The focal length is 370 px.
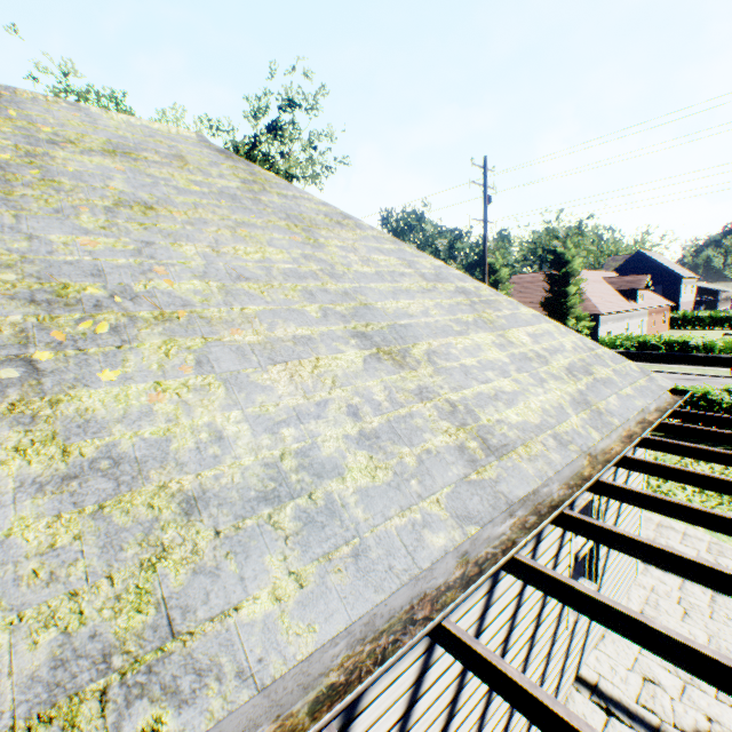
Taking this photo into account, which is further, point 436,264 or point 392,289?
point 436,264

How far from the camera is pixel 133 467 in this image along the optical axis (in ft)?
6.22

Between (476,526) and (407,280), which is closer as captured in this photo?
(476,526)

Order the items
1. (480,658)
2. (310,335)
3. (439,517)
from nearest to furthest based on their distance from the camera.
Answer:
(480,658) < (439,517) < (310,335)

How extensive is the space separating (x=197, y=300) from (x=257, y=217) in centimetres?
204

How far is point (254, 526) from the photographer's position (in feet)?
6.26

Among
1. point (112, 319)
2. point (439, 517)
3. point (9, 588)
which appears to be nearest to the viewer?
point (9, 588)

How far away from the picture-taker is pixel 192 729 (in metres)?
1.32

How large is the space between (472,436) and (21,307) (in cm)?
335

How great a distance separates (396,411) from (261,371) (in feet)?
3.62

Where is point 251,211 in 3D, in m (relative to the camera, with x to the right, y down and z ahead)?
(-1.46, -1.97, 4.66)

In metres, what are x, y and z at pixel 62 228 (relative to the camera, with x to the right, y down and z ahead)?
(-2.53, -1.15, 3.04)

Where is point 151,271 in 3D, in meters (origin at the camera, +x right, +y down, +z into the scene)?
(-1.80, -0.79, 3.07)

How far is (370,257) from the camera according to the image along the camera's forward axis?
16.4 feet

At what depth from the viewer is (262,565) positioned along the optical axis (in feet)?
5.88

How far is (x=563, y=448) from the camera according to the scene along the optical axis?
3.47 m

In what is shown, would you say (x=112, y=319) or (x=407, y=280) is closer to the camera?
(x=112, y=319)

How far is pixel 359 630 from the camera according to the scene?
1.88 meters

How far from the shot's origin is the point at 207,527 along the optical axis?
1820 mm

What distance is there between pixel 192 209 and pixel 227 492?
11.3ft

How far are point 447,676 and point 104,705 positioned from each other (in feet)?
8.21

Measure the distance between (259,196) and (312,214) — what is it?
30.5 inches

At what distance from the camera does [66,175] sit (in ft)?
12.0
